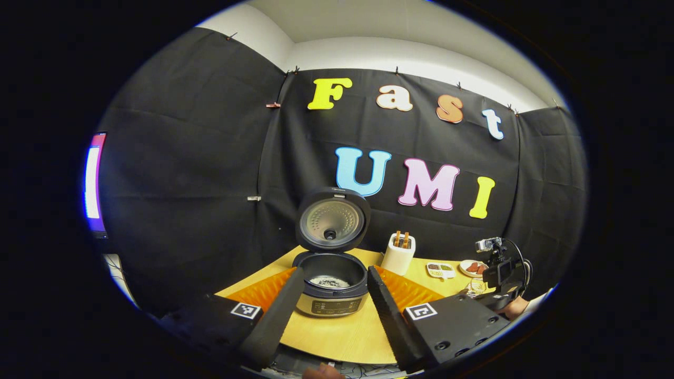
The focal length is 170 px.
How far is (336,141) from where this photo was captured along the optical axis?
3.449 feet

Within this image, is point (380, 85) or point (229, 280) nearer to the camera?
point (229, 280)

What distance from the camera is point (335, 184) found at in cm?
107.6

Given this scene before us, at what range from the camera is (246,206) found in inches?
38.87

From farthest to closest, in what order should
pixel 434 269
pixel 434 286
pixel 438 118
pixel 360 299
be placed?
1. pixel 438 118
2. pixel 434 269
3. pixel 434 286
4. pixel 360 299

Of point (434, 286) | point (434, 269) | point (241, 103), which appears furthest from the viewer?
point (241, 103)

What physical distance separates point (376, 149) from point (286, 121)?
68.2 cm

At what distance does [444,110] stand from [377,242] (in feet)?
3.654

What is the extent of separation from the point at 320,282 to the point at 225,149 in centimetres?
88.8

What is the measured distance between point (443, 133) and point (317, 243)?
1.024 m

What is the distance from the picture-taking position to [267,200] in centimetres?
111.9

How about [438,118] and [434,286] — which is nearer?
[434,286]

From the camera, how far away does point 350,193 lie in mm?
499

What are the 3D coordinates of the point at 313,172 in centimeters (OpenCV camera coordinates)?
(-18.3, -15.3, 109.0)

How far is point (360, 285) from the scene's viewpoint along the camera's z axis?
1.332 ft

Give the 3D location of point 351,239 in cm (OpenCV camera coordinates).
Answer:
(3.6, 18.3, 57.6)

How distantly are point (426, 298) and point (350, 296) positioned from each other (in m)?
0.358

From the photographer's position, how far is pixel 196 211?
622 mm

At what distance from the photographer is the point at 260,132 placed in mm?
1006

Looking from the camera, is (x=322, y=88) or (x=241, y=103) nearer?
(x=241, y=103)

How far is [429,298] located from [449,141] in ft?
3.659

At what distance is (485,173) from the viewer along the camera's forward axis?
0.817m

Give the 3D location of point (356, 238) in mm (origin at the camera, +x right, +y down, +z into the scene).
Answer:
(54, 178, 574)
